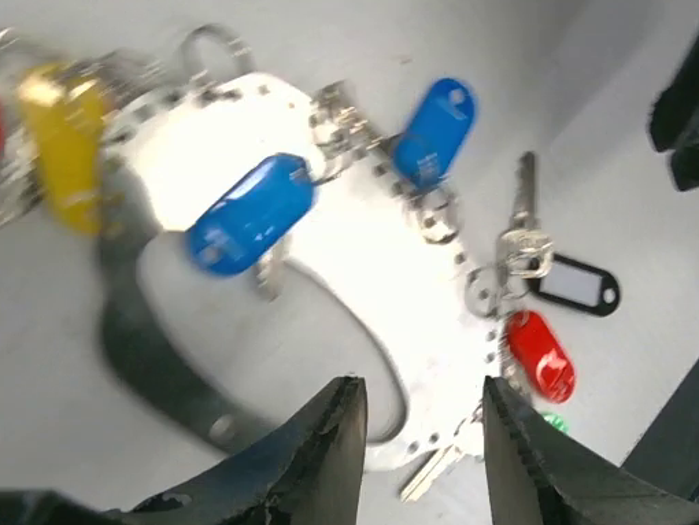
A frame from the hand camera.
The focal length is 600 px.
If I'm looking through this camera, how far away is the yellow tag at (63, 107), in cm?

I'd say 16.9 centimeters.

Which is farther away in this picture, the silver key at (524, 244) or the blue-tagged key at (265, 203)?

The silver key, by depth.

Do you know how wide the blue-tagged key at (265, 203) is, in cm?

Close to 2.1 centimeters.

